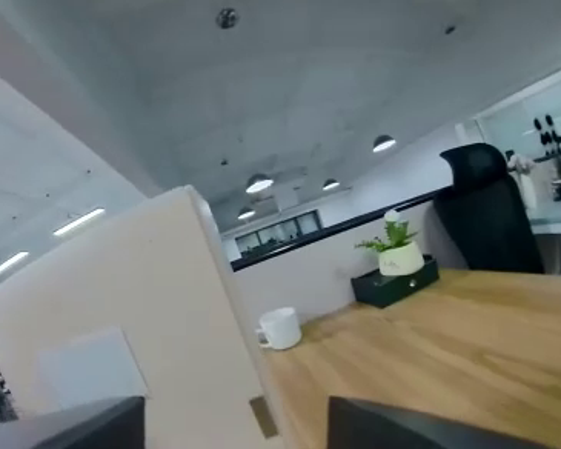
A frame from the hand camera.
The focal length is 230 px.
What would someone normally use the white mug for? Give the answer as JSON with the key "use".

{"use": "drinking beverages such as coffee or tea"}

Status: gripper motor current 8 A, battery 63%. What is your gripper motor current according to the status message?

My gripper motor current is 8 A.

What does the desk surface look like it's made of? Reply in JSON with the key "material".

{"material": "wood"}

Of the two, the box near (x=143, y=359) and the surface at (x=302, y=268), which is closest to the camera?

the box near (x=143, y=359)

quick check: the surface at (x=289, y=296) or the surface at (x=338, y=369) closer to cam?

the surface at (x=338, y=369)

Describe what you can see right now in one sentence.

I see a tilted view of an office, with a white mug and a potted plant on a black box on a desk, a pale panel at the left, a black chair behind and lights on the ceiling.

